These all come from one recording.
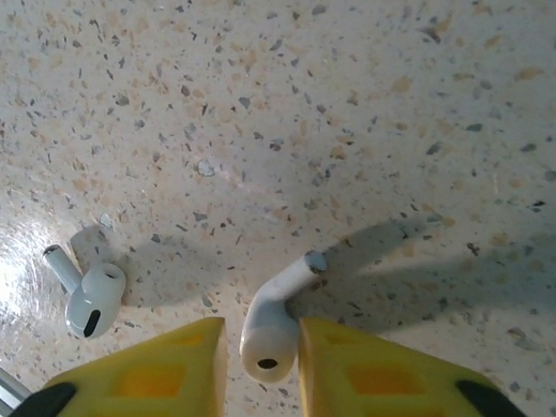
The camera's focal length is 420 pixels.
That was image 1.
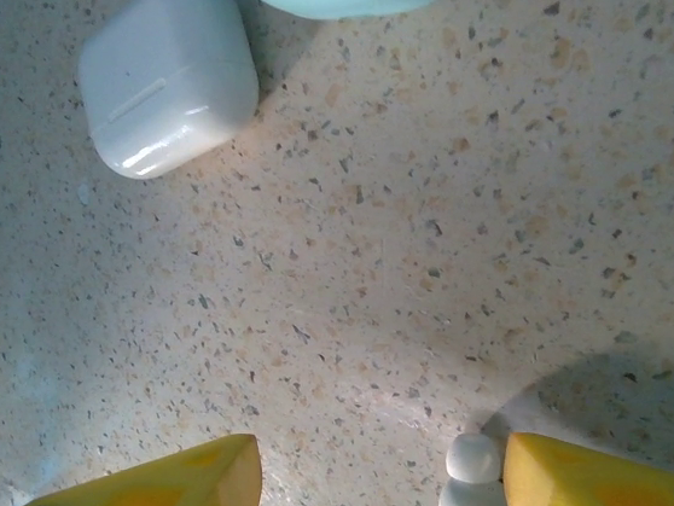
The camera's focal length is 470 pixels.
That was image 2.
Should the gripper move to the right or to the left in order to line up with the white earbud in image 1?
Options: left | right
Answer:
left
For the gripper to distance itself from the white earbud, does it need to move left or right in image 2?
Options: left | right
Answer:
left
